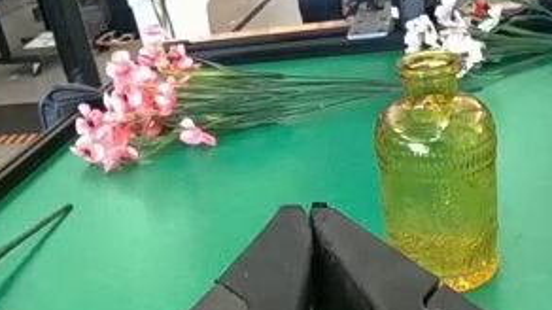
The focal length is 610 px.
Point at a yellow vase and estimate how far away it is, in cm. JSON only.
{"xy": [435, 135], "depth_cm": 31.0}
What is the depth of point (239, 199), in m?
0.471
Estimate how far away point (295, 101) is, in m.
0.619
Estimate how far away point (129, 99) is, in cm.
58.9
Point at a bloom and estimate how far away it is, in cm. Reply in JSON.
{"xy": [197, 137], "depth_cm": 57.2}
